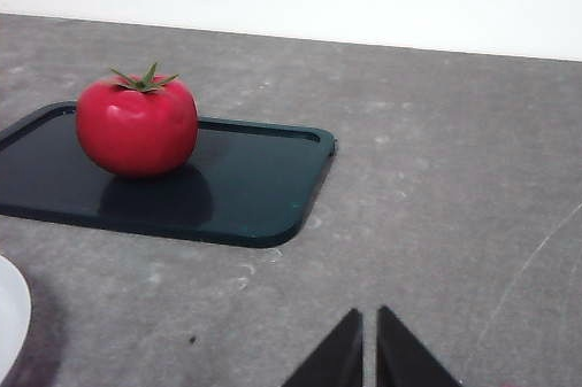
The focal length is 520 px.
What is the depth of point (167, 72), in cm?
57.6
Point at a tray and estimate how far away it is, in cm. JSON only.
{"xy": [246, 187], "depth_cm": 37.8}
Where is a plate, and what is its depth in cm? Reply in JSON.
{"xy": [8, 294], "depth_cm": 26.9}
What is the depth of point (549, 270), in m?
0.318
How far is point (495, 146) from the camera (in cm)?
45.8
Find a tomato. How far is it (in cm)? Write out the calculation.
Location: (136, 122)
Opposite edges: (130, 76), (144, 176)
Apparent size = √((144 - 130)² + (176 - 76)²) = 101 px
Physical size ≈ 7.1 cm
Distance = focal length × physical size / apparent size = 520 × 7.1 / 101 = 36.6 cm
